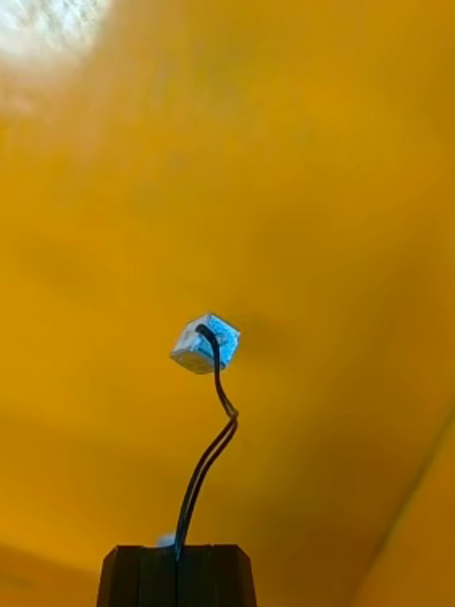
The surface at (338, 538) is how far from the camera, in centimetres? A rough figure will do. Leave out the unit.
24
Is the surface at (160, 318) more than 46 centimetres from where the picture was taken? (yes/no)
No.
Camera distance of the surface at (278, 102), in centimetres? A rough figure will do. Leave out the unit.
19
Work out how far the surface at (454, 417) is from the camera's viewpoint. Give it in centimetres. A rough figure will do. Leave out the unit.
23
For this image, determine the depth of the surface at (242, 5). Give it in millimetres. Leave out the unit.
185
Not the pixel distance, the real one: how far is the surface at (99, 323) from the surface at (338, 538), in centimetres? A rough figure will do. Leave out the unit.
12
